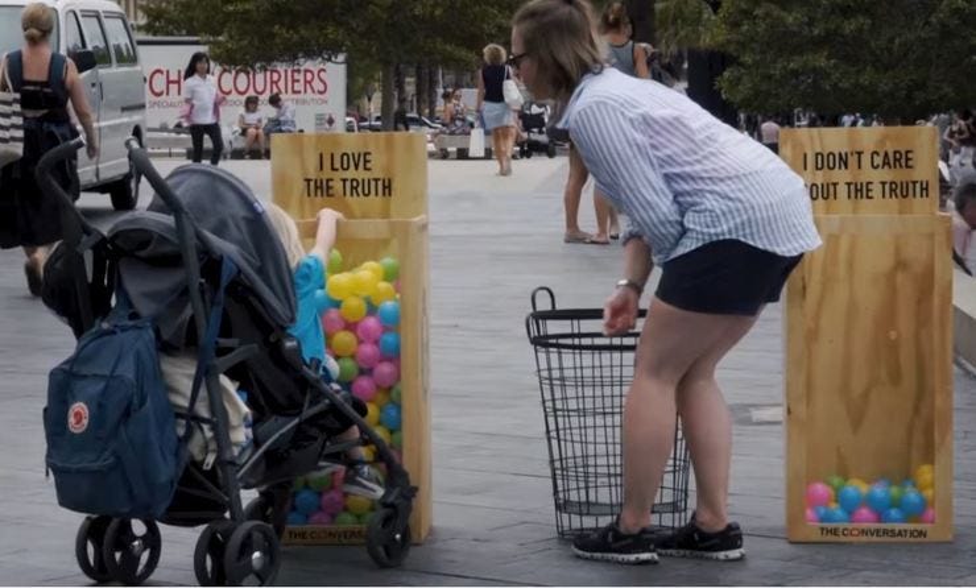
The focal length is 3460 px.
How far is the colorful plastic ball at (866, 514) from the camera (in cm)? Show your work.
Endpoints: (851, 517), (878, 516)
True span: about 8.2 cm
Span in the image = sqrt((878 - 851)^2 + (517 - 516)^2) = 27 px
Distance from the camera = focal length * true span / span in the image = 3460 * 8.2 / 27 = 1050.8 cm
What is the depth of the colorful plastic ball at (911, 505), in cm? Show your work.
Endpoints: (912, 489), (912, 517)
True span: about 8.0 cm
Span in the image = 517 - 489 = 28 px
Distance from the camera = focal length * true span / span in the image = 3460 * 8.0 / 28 = 988.6 cm
